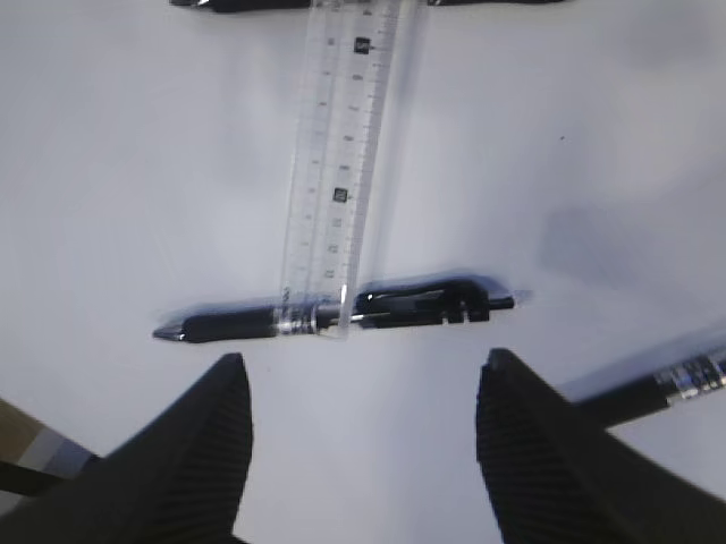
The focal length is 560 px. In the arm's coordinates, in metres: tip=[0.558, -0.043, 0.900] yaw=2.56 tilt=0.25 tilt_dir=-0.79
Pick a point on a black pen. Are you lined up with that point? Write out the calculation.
Black pen: at (391, 312)
Going straight down, the gripper lands at: (415, 229)
Error right in the image ≈ -0.006 m
Error up in the image ≈ -0.029 m
Image right, in the arm's axes = (cos(yaw), sin(yaw)) = (cos(2.56), sin(2.56)) = (-0.836, 0.549)
Image up, in the arm's axes = (-sin(yaw), cos(yaw)) = (-0.549, -0.836)
Move = error right * image right + error up * image up = -0.006 * (-0.836, 0.549) + (-0.029) * (-0.549, -0.836) = (0.021, 0.021) m
New position = tip + move = (0.558, -0.043) + (0.021, 0.021) = (0.579, -0.022) m
Distance to move = sqrt(0.021^2 + 0.021^2) = 0.030 m
Lined up (within 0.02 m)? 0.030 >= 0.02, so no
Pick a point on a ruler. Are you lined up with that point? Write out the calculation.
Ruler: at (342, 159)
Going straight down, the gripper lands at: (415, 229)
Error right in the image ≈ -0.028 m
Error up in the image ≈ 0.025 m
Image right, in the arm's axes = (cos(yaw), sin(yaw)) = (cos(2.56), sin(2.56)) = (-0.836, 0.549)
Image up, in the arm's axes = (-sin(yaw), cos(yaw)) = (-0.549, -0.836)
Move = error right * image right + error up * image up = -0.028 * (-0.836, 0.549) + 0.025 * (-0.549, -0.836) = (0.010, -0.036) m
New position = tip + move = (0.558, -0.043) + (0.010, -0.036) = (0.568, -0.079) m
Distance to move = sqrt(0.010^2 + (-0.036)^2) = 0.037 m
Lined up (within 0.02 m)? 0.037 >= 0.02, so no
